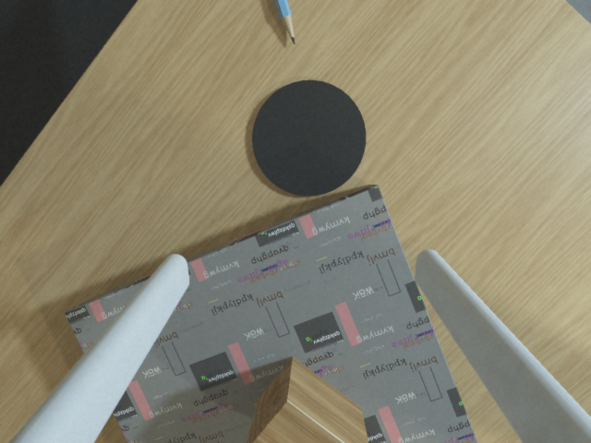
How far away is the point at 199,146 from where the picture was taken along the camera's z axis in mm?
269

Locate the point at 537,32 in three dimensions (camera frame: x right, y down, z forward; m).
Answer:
(0.175, -0.136, 0.246)

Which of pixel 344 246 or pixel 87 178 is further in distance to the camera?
pixel 87 178

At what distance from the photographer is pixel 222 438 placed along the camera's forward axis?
252 millimetres

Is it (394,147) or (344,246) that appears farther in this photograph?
(394,147)

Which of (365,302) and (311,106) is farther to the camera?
(311,106)

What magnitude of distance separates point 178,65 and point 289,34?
8.8 centimetres

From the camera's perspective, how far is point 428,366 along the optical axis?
237mm

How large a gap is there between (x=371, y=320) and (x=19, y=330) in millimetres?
299

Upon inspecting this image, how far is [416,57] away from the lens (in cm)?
25.3

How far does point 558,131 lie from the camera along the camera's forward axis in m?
0.253

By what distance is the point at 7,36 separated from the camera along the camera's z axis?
559 millimetres

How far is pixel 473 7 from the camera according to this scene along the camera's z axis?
0.247 meters

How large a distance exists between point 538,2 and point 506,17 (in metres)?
0.024

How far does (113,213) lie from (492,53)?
317 mm

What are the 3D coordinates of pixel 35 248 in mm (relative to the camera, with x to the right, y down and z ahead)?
(-218, 23, 286)

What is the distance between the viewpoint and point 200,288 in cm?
24.0
